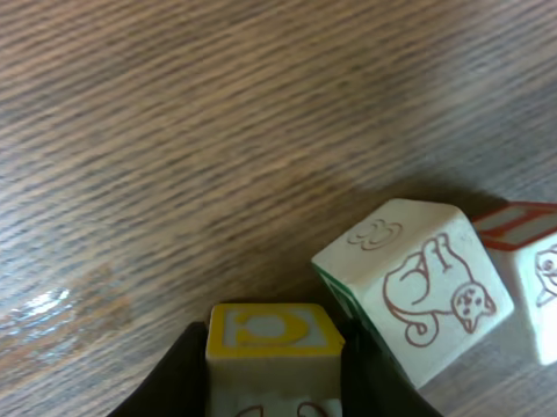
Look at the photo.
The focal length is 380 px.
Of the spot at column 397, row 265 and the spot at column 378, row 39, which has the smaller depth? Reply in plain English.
Between the spot at column 397, row 265 and the spot at column 378, row 39, the one closer to the camera is the spot at column 397, row 265.

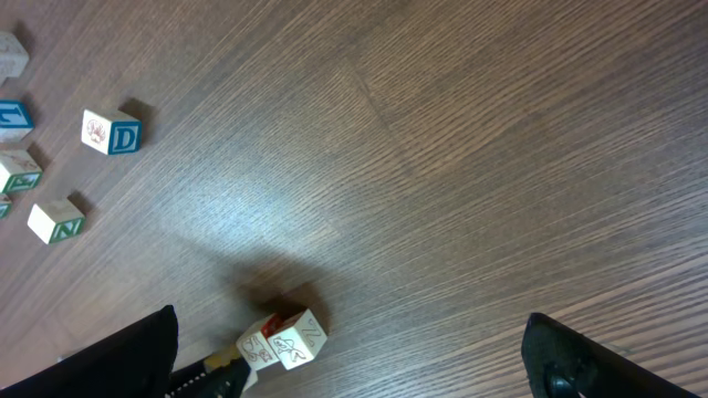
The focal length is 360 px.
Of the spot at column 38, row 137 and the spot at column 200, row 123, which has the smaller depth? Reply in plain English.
Between the spot at column 38, row 137 and the spot at column 200, row 123, the one closer to the camera is the spot at column 200, row 123.

